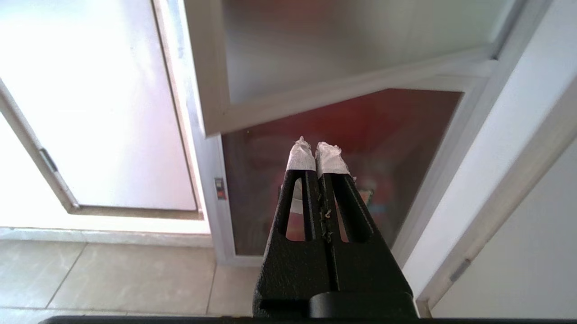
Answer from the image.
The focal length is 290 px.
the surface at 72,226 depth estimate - 1.222 m.
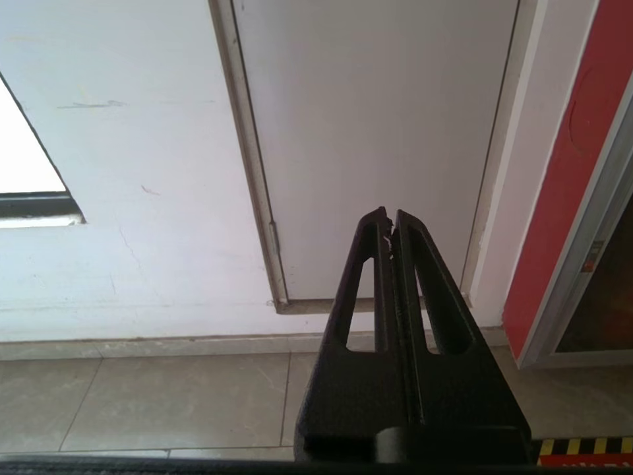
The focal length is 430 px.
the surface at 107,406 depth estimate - 1.263 m.
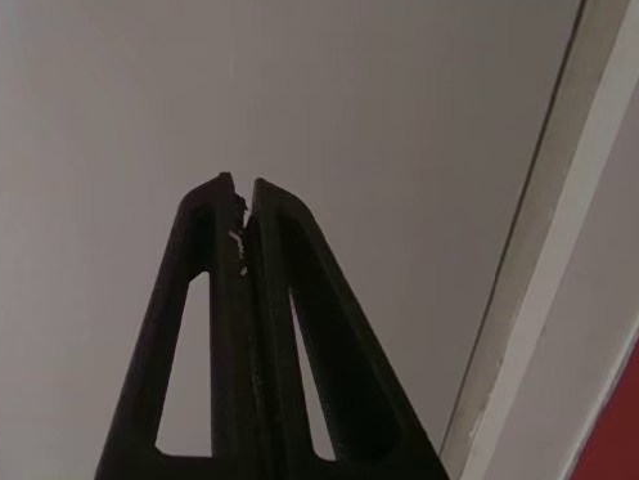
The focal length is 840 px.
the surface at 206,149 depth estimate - 0.633 m.
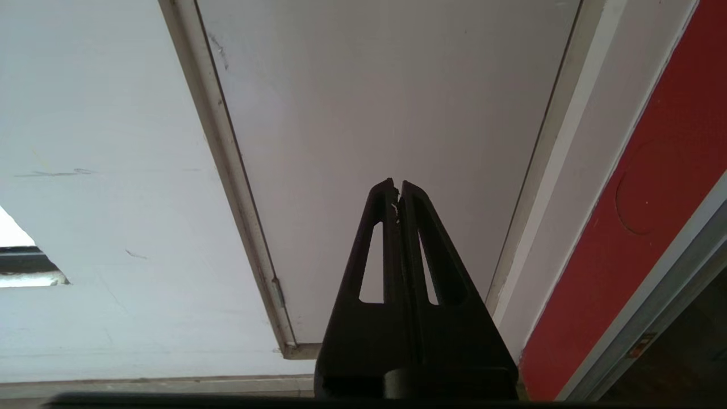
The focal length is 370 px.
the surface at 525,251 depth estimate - 0.737 m.
